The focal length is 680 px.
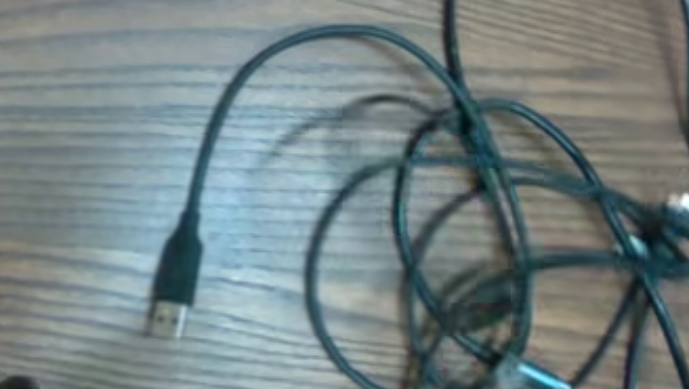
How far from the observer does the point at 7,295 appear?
0.243m

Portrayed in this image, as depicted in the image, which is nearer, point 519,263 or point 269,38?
point 269,38

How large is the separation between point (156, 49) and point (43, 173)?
2.65 inches

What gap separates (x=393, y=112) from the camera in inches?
12.05

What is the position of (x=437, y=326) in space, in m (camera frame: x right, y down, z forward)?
(0.040, 0.057, 0.303)

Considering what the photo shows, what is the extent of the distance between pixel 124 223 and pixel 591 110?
228 millimetres

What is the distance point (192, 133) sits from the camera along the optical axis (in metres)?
0.273

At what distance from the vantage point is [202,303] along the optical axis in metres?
0.268

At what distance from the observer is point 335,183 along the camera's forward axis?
0.961 feet

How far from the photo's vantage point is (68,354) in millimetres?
249

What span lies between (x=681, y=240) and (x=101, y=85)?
28.7 cm

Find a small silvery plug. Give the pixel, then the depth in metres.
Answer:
[169, 308], 0.263 metres

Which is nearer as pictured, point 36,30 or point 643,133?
point 36,30

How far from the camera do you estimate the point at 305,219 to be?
0.287 meters

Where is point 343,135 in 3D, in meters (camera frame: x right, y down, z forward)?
(-0.001, -0.026, 0.297)

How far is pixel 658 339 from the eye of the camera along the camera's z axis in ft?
1.132

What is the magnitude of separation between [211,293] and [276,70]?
9.7 cm

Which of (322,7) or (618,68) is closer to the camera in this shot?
(322,7)
